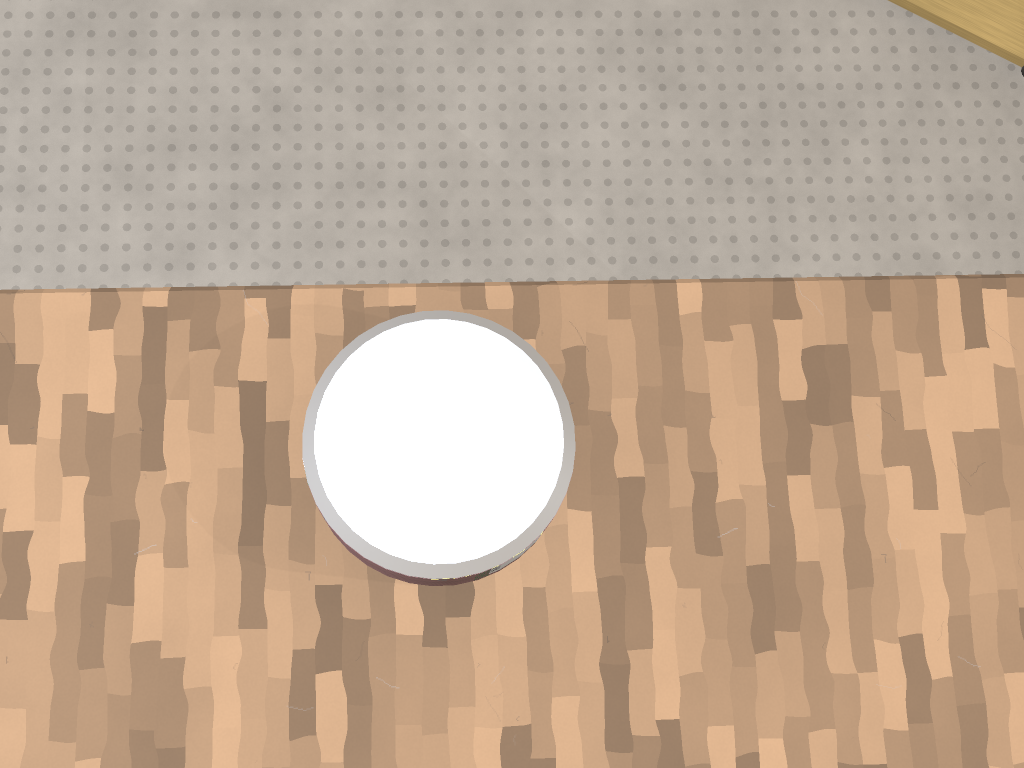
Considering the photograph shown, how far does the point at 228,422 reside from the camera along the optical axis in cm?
44.7

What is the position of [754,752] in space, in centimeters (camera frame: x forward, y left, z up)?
(43.3, -7.8, -11.9)

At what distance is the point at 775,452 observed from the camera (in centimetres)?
45.7

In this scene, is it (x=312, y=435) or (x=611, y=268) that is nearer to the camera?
(x=312, y=435)

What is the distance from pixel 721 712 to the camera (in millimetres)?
436

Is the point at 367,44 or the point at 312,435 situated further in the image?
the point at 367,44

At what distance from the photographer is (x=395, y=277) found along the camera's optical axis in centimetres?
132.0

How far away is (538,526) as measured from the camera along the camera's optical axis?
41.2 cm

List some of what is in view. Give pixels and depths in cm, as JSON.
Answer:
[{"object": "can", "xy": [438, 447], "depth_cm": 41.4}]

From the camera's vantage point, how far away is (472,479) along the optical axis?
1.353 ft

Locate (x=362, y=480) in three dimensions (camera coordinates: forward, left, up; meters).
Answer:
(0.410, 0.046, -0.029)

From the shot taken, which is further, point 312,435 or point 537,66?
point 537,66

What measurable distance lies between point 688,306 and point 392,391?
0.114 m

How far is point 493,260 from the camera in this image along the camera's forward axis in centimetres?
133.0

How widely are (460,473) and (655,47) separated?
3.491ft

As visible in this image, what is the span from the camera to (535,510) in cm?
41.2

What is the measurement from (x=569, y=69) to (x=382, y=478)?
3.407ft

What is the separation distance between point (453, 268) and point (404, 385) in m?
0.916
